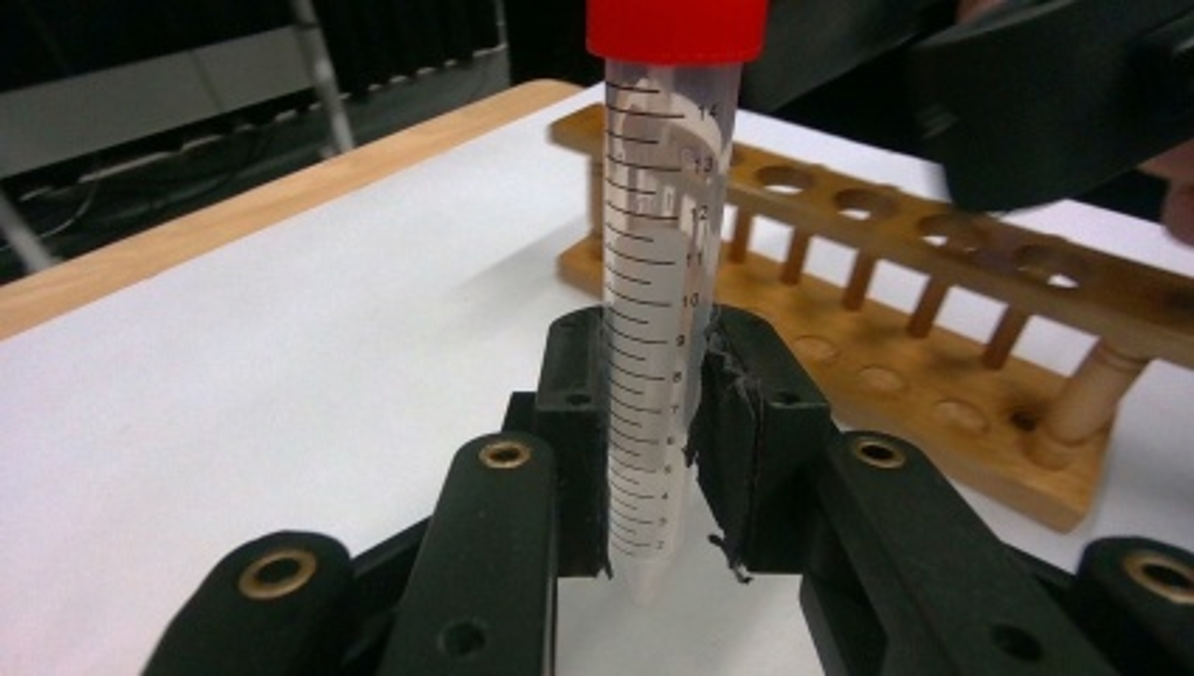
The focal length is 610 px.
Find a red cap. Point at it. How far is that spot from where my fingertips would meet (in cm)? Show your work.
Where the fingertips would meet: at (649, 379), depth ≈ 11.4 cm
Red cap: at (713, 40), depth ≈ 6.3 cm
Forward = object depth - fingertip depth = 6.3 - 11.4 = -5.1 cm
Right of the fingertips ≈ 0.3 cm
Down from the fingertips ≈ -3.8 cm
Straight-line distance = √(forward² + right² + down²) = √((-5.1)² + 0.3² + (-3.8)²) = 6.4 cm
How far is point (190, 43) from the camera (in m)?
1.63
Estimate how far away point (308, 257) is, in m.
0.35
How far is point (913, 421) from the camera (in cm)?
23.1
